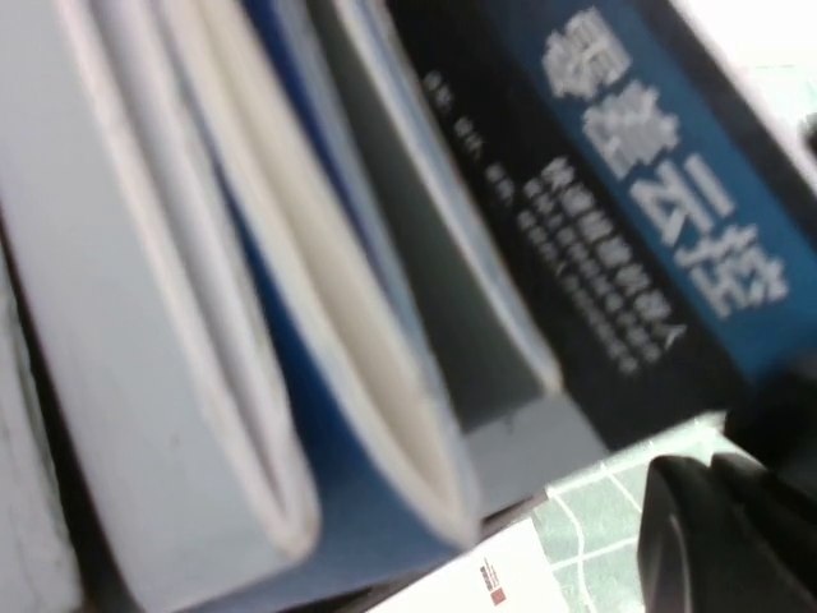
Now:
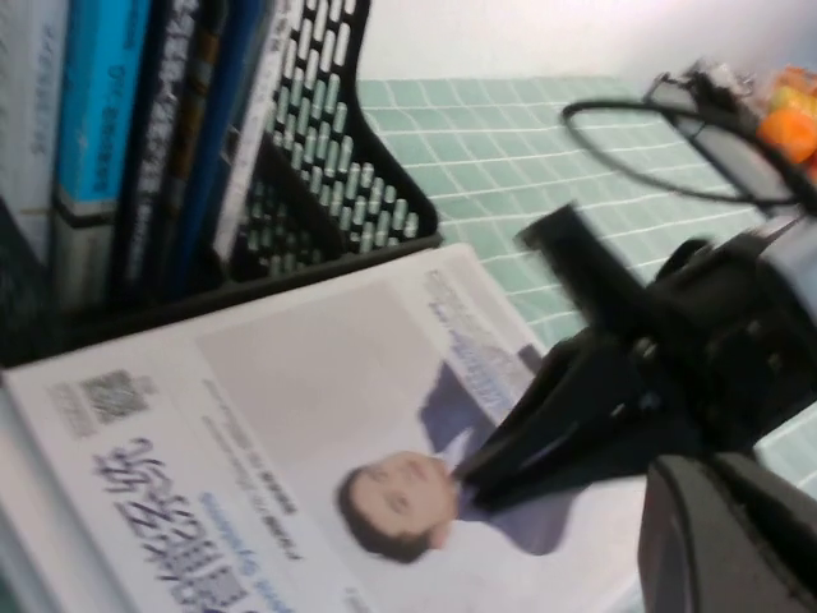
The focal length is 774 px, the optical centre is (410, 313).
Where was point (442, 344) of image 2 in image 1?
out of view
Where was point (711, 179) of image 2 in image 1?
out of view
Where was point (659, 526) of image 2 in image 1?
on the gripper
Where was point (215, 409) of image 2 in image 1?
out of view
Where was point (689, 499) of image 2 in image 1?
on the gripper
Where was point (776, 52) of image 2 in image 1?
out of view
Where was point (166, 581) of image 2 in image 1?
out of view
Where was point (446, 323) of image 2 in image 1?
out of view
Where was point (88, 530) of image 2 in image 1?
out of view
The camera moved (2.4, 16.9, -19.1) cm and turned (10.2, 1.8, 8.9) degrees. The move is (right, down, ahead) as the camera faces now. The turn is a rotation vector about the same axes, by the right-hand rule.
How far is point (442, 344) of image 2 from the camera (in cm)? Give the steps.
Match in image 1: out of view, so can't triangulate
Depth by eye: about 43.7 cm
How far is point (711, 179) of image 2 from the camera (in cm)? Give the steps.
Match in image 1: out of view, so can't triangulate
Depth by eye: about 95.0 cm
